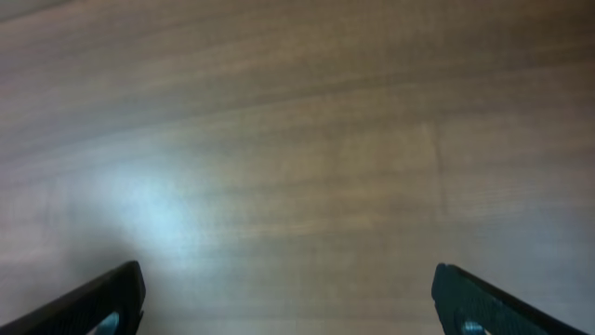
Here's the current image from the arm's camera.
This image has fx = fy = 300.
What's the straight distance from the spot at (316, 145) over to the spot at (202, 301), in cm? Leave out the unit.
20.9
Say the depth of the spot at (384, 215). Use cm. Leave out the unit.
30.4
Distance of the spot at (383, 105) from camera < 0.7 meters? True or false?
True
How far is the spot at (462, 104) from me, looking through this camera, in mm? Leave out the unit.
312
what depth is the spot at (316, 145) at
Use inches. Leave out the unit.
13.1
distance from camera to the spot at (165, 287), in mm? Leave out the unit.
334
